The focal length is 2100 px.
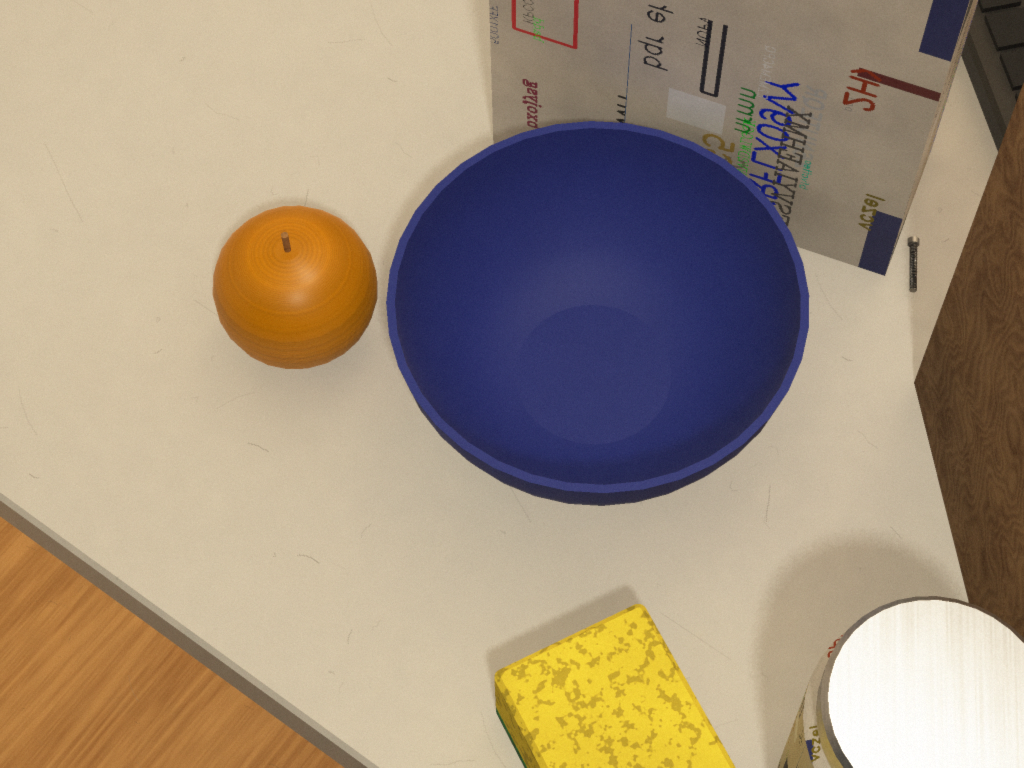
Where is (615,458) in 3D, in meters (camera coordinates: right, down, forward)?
(0.037, 0.027, 0.760)

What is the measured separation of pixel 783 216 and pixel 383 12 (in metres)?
0.189

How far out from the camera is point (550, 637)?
2.414 feet

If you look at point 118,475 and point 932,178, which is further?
point 932,178

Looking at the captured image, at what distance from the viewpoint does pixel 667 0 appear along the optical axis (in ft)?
2.304

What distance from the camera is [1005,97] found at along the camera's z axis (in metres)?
0.818

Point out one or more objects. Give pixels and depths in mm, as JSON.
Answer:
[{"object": "bowl", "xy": [597, 311], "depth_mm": 789}]

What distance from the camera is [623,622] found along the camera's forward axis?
0.697 m

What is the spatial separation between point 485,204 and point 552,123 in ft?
0.162

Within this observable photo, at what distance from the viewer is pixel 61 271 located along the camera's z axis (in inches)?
31.61

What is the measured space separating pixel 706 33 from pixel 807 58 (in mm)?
35

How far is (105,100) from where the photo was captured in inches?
32.97

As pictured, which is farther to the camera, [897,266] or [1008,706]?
[897,266]

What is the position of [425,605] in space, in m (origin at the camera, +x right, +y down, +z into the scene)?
(-0.030, 0.078, 0.741)

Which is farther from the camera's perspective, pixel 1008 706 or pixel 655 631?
pixel 655 631

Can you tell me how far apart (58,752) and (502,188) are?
849 mm

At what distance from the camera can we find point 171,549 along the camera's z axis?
752 mm

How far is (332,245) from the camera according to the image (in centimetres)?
74.7
